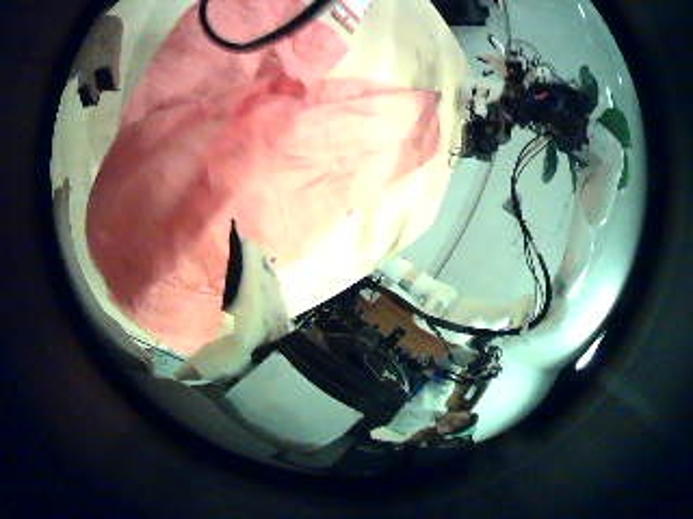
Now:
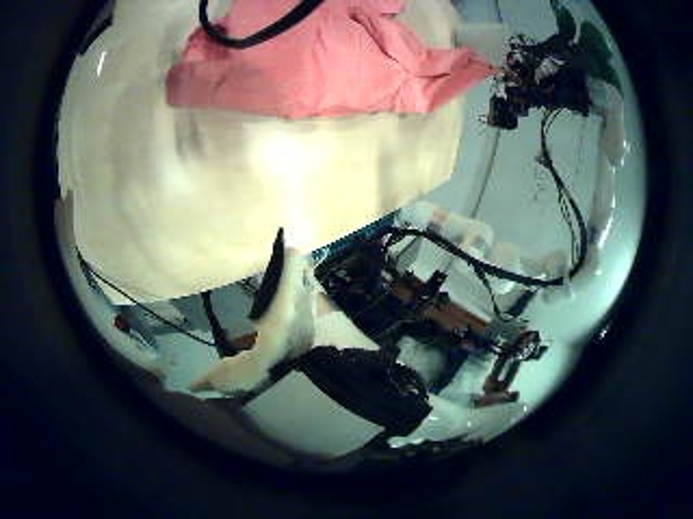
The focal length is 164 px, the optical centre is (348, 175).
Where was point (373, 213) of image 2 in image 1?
[348, 282]
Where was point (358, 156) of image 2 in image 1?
[335, 257]
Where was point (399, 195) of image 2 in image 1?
[375, 262]
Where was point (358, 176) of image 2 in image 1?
[334, 267]
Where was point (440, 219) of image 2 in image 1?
[411, 280]
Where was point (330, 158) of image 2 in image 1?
[309, 267]
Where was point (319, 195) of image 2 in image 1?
[300, 288]
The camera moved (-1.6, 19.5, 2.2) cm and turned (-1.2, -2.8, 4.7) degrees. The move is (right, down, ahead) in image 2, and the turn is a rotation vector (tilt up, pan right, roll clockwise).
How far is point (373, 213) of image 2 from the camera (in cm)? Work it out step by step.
Same point in image 1: (348, 282)
Lens distortion: too large to triangulate
Depth ≈ 38.8 cm
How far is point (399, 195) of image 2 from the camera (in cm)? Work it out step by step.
Same point in image 1: (375, 262)
Lens distortion: too large to triangulate
Depth ≈ 44.5 cm
